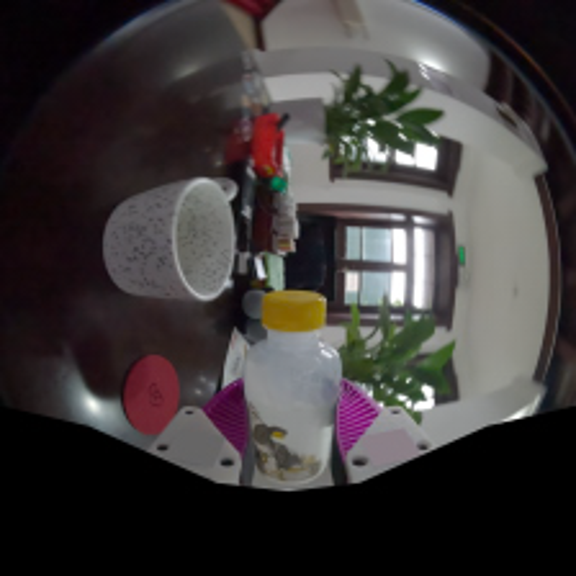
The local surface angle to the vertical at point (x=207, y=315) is 90 deg.
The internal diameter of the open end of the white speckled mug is 8.7 cm.
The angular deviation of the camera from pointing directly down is 80 deg.
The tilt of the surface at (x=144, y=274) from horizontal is 90 deg.
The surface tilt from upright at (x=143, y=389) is 88 deg.
